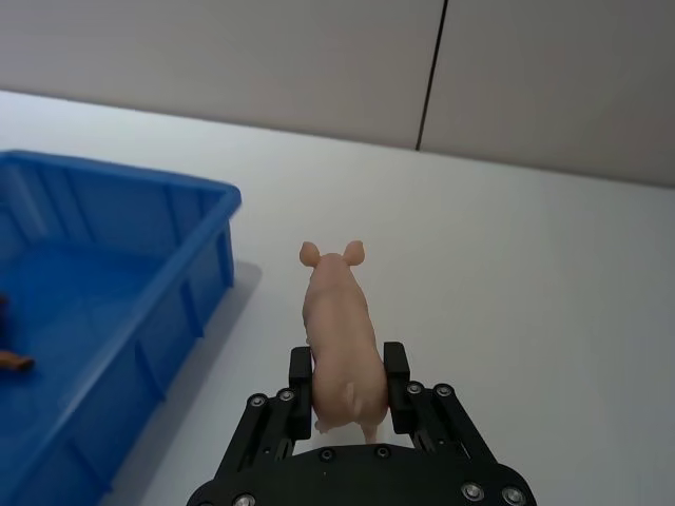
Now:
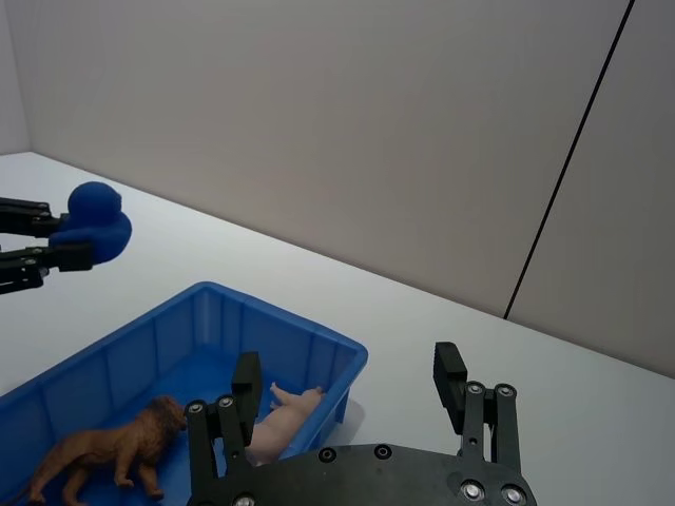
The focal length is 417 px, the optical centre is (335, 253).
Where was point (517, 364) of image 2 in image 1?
[434, 192]
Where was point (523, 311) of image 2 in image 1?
[434, 139]
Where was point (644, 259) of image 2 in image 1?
[558, 44]
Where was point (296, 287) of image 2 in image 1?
[169, 157]
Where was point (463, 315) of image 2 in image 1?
[371, 155]
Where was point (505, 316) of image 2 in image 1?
[417, 147]
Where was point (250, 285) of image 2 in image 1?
hidden
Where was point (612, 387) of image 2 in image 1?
[533, 197]
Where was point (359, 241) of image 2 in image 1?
[239, 93]
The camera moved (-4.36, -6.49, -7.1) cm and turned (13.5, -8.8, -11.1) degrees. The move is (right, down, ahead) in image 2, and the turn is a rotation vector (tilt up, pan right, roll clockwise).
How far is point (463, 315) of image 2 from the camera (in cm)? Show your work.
Match in image 1: (371, 155)
Lens distortion: small
Without the rotation = (371, 155) rotated by (-13.5, 8.8, 11.1) degrees = (444, 268)
Parallax in y = 268 - 315 = -47 px
Pixels from centre = 268 - 253 = 15 px
Depth = (focal length * move down - pixels from centre * move ahead) / parallax = (417 * (-6.49) - 15 * (-7.1)) / (-47) = (-2706.33 - (-106.5)) / (-47) = -2599.83 / (-47) = 55.3 cm
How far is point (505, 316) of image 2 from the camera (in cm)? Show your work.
Match in image 1: (417, 147)
Lens distortion: small
Without the rotation = (417, 147) rotated by (-13.5, 8.8, 11.1) degrees = (493, 269)
Parallax in y = 269 - 316 = -47 px
Pixels from centre = 269 - 253 = 16 px
Depth = (focal length * move down - pixels from centre * move ahead) / parallax = (417 * (-6.49) - 16 * (-7.1)) / (-47) = (-2706.33 - (-113.6)) / (-47) = -2592.73 / (-47) = 55.2 cm
